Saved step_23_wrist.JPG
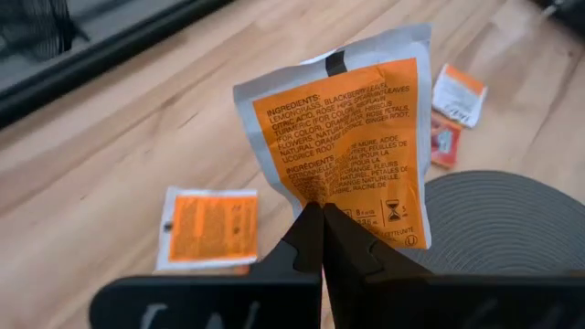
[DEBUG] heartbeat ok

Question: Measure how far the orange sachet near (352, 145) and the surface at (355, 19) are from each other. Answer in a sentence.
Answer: It's about 34.8 centimeters.

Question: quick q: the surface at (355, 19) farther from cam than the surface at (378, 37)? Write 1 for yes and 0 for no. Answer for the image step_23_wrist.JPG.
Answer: 1

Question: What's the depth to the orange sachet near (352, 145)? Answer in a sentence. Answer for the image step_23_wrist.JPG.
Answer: It's 10.5 centimeters away.

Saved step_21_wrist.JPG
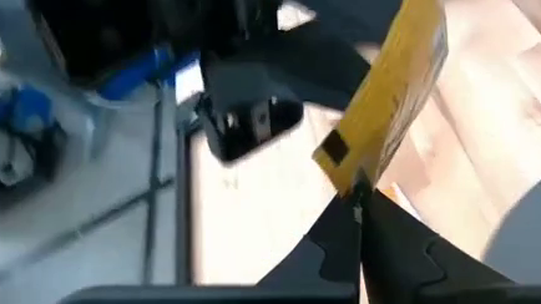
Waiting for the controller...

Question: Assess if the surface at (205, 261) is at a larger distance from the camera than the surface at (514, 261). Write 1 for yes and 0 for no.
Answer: 1

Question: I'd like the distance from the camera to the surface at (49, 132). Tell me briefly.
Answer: Close to 309.1 centimeters.

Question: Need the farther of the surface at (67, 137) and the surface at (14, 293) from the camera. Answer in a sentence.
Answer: The surface at (67, 137) is the more distant one.

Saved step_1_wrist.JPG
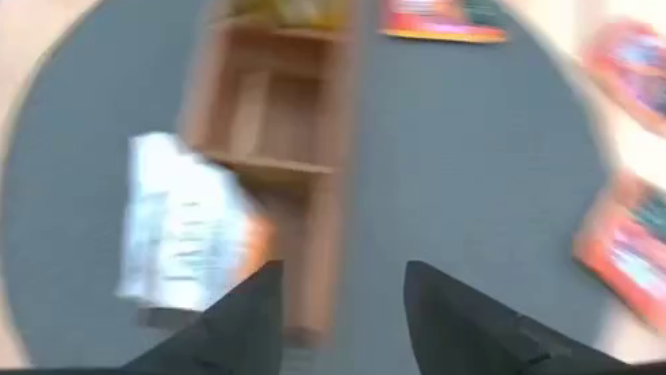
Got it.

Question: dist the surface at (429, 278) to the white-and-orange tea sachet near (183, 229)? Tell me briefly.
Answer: Roughly 13.0 centimeters in a straight line.

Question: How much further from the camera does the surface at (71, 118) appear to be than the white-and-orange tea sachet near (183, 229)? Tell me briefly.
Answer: Looks like 6.4 centimeters.

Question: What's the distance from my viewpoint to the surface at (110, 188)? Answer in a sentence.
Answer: It's roughly 24.2 centimeters from the lens.

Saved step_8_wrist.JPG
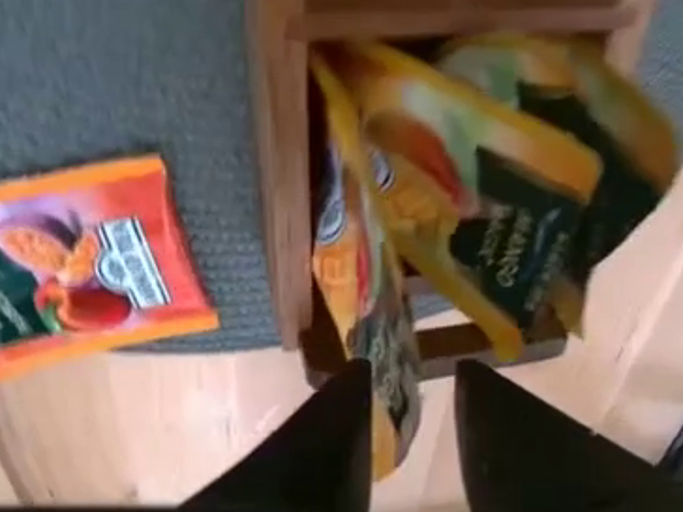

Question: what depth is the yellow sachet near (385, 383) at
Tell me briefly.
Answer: Looks like 11.3 centimeters.

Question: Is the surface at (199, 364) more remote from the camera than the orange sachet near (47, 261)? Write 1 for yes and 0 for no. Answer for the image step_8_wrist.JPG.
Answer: 1

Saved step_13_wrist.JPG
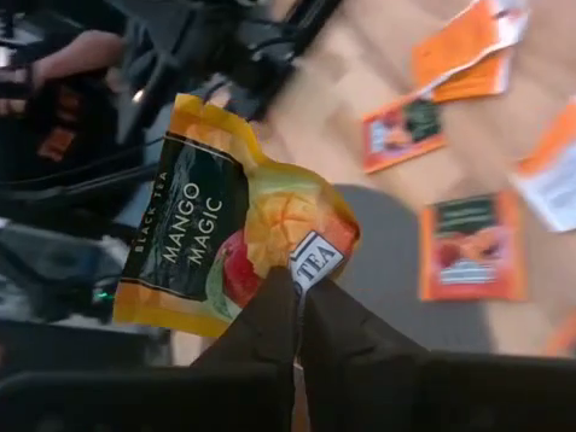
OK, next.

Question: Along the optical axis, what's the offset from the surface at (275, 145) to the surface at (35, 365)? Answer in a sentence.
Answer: The gap is 140.9 centimeters.

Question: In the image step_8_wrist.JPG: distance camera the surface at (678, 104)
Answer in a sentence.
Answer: Its depth is about 19.7 centimeters.

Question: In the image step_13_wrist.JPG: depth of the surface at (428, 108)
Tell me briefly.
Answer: Close to 35.0 centimeters.

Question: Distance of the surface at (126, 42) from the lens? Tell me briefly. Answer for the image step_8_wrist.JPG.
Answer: Approximately 15.3 centimeters.

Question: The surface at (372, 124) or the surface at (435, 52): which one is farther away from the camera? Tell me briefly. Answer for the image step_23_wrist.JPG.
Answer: Looks like the surface at (435, 52).

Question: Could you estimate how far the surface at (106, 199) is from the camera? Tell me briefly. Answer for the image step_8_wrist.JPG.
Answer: Roughly 17.2 centimeters from the viewpoint.

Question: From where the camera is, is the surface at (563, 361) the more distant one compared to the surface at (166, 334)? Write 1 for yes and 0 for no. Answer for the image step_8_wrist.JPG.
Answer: 1

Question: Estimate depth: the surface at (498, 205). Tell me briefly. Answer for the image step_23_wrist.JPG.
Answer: Estimated at 31.8 centimeters.

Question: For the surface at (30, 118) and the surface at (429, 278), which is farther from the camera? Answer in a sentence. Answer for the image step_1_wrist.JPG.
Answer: That would be the surface at (30, 118).

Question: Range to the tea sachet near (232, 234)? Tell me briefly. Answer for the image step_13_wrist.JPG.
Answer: About 11.2 centimeters.

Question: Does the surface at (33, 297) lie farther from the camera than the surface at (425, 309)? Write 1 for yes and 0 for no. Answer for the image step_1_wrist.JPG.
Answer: 1

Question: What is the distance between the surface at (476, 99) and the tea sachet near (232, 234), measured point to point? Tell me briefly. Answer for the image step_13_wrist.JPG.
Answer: Around 28.2 centimeters, point to point.

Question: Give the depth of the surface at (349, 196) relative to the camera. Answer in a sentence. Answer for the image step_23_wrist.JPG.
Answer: It's 11.0 centimeters away.

